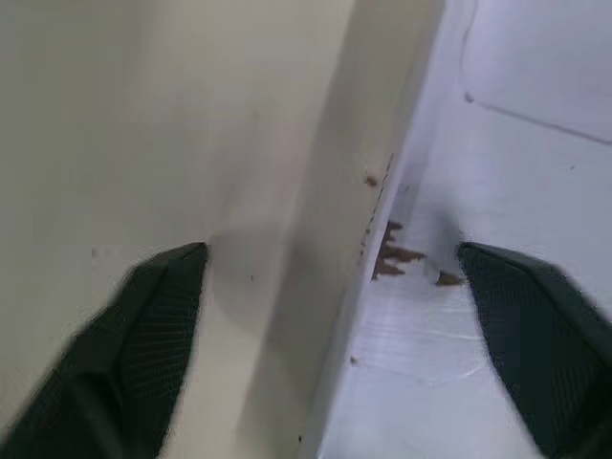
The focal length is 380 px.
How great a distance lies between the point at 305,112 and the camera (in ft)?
0.36

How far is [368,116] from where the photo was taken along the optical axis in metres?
0.11

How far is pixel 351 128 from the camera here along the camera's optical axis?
0.360 ft

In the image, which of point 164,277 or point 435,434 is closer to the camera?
point 164,277

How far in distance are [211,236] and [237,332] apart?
28 millimetres

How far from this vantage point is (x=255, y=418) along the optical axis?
0.11 m

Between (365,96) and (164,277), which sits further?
(365,96)

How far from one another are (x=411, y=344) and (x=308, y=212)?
4.7 centimetres

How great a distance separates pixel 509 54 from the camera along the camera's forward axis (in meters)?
0.11

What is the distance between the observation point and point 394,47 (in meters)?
0.11

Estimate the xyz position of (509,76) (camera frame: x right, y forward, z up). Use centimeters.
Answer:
(5.9, 10.7, 4.4)

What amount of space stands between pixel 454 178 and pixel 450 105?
0.02 meters

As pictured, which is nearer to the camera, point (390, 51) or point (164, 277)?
point (164, 277)

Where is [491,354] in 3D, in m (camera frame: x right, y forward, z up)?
(0.043, 0.086, -0.029)

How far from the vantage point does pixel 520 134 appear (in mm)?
106

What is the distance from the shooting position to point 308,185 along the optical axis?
0.359 feet

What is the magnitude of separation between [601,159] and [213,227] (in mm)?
113

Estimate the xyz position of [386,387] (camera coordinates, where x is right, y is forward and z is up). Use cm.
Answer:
(2.4, 10.6, -4.5)

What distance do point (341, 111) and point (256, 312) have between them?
0.208 ft

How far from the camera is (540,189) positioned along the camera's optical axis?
0.11 m

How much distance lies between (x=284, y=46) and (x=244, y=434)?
11.4 cm
